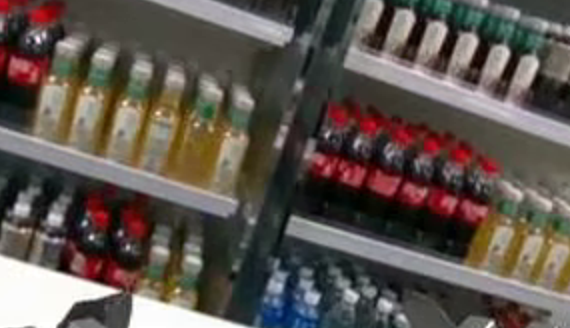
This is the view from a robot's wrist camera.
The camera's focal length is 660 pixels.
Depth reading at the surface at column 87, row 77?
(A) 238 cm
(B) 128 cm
B
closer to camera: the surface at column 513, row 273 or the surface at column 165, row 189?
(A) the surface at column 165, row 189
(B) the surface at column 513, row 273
A
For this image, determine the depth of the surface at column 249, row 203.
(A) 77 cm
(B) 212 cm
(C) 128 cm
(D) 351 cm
C
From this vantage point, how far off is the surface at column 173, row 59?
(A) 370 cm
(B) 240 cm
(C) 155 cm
C
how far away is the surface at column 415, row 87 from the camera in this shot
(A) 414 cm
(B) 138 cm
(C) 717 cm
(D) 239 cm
B
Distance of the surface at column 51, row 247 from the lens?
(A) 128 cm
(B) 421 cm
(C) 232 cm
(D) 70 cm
A
